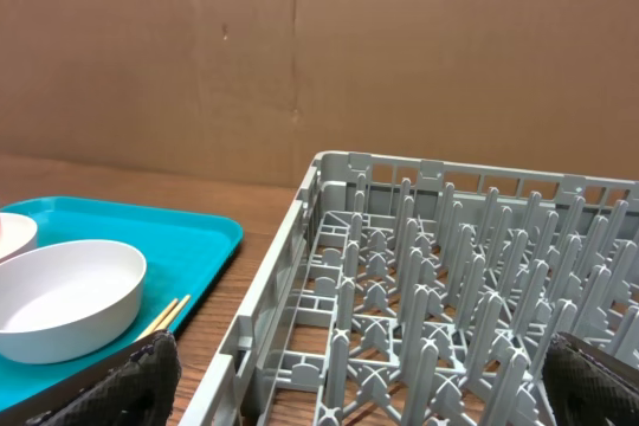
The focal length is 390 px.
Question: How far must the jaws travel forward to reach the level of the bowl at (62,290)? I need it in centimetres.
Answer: 21.0 cm

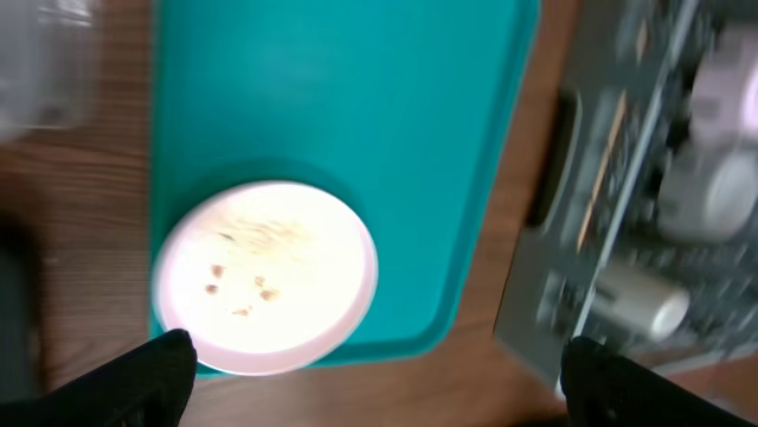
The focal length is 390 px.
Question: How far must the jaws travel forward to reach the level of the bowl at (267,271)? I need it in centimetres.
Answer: 21.4 cm

